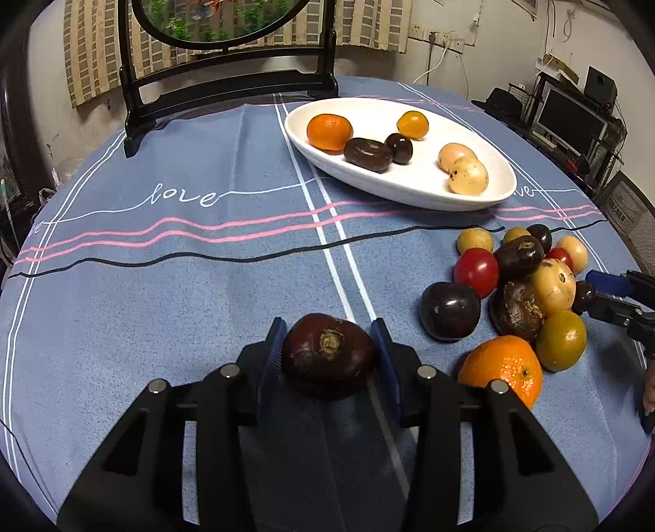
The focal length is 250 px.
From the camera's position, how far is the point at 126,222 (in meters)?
0.164

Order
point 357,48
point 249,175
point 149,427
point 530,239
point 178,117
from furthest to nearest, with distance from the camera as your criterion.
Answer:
point 357,48 → point 178,117 → point 249,175 → point 530,239 → point 149,427

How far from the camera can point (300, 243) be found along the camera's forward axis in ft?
0.539

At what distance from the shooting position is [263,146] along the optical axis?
9.95 inches

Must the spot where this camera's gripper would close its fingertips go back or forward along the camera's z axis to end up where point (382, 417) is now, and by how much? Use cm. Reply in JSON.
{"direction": "back", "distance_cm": 3.2}

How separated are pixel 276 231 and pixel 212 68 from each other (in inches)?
40.09

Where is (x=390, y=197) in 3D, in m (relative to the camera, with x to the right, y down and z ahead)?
(0.045, -0.045, 0.175)

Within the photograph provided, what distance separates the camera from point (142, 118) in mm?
286

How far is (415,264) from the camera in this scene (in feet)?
0.524

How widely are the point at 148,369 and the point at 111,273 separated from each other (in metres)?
0.084

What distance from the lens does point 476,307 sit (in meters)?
0.114

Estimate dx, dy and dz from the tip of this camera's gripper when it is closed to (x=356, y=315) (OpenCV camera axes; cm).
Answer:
(1.6, -0.4, 0.4)

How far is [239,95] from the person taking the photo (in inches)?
13.33

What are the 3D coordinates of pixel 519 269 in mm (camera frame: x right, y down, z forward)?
(120, 6, 125)

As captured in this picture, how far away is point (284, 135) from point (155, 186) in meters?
0.160

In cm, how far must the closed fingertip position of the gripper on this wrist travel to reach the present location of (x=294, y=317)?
1.8

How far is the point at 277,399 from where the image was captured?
10.2cm

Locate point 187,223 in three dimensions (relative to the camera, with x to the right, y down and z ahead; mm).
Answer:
(-105, -28, 167)

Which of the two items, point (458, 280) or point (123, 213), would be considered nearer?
point (458, 280)

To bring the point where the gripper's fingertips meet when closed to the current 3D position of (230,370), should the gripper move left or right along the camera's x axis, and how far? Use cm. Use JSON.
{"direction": "left", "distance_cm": 3.3}

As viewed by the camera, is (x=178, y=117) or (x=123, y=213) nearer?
(x=123, y=213)

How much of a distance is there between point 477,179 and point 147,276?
10.35 inches

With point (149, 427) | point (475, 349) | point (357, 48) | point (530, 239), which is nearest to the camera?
point (149, 427)

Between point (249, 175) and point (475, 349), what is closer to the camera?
point (475, 349)

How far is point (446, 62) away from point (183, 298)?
141.1 cm

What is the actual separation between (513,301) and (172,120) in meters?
0.522

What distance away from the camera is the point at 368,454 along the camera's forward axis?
0.282 feet
